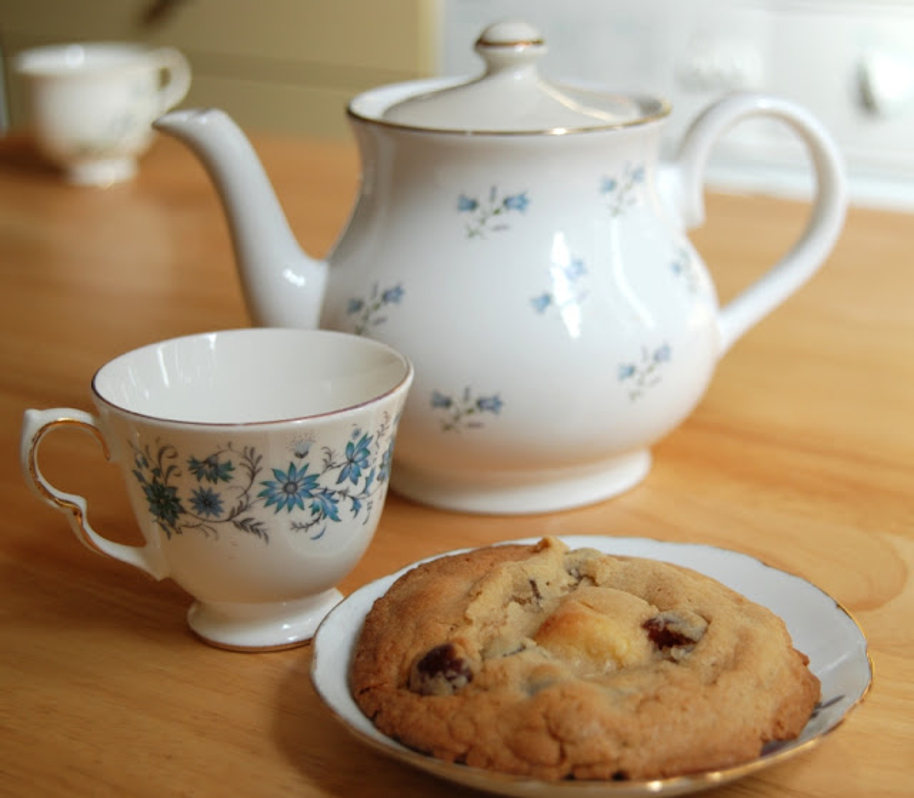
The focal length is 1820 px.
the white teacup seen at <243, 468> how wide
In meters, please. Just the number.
0.099

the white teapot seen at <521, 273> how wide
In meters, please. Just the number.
0.200

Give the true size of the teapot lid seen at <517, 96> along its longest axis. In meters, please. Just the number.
0.087

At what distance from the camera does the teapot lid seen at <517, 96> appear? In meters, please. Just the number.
0.572

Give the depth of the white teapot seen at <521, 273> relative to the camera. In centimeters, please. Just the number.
55.9

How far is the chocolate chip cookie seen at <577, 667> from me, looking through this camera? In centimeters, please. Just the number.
44.9

